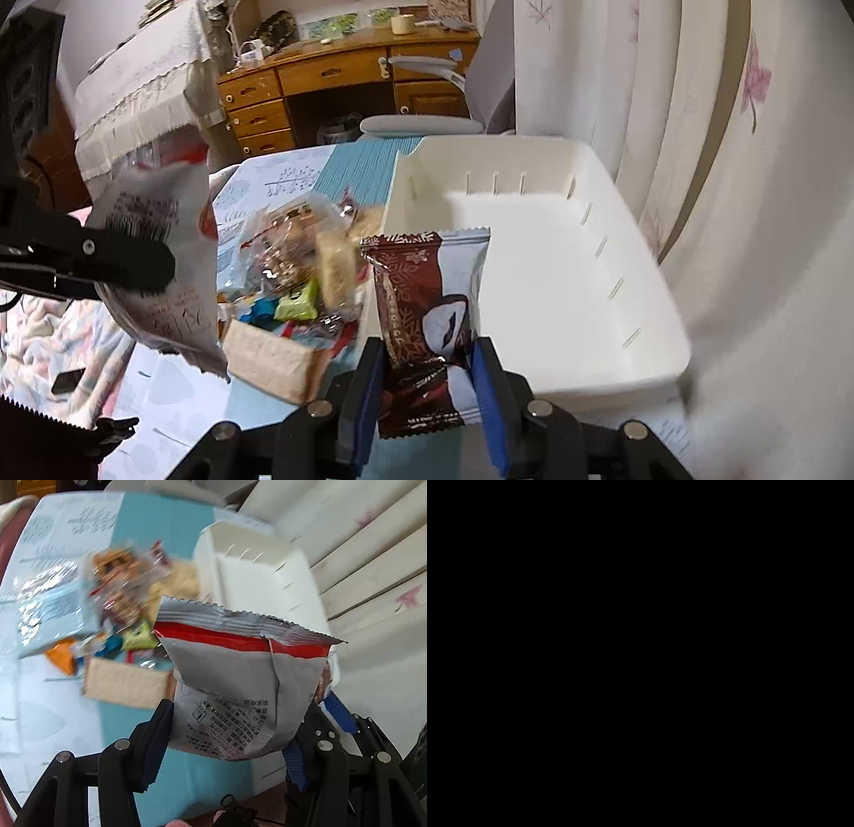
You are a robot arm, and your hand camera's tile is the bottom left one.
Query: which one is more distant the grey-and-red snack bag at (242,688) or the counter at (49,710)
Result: The counter.
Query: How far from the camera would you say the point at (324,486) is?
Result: 36.1 cm.
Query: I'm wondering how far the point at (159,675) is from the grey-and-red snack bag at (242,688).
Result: 22.1 cm.
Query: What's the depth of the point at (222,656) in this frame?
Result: 7.6 cm.
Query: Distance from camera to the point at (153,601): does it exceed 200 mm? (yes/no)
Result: Yes.
